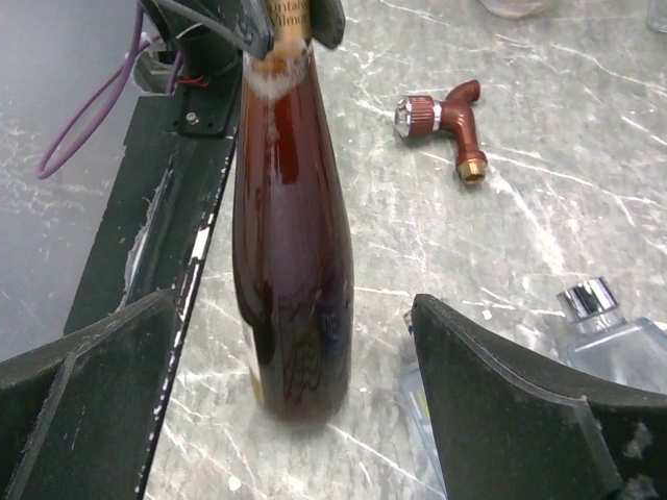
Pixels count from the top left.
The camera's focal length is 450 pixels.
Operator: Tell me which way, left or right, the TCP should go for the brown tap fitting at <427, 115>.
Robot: right
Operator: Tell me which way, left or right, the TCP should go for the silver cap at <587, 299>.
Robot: right
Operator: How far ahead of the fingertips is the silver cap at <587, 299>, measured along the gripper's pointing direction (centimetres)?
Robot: around 9 cm
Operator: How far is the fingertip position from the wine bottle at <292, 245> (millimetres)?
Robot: around 88 mm
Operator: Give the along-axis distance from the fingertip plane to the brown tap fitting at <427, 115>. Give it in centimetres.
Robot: around 28 cm
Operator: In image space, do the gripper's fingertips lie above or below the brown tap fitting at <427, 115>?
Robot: below
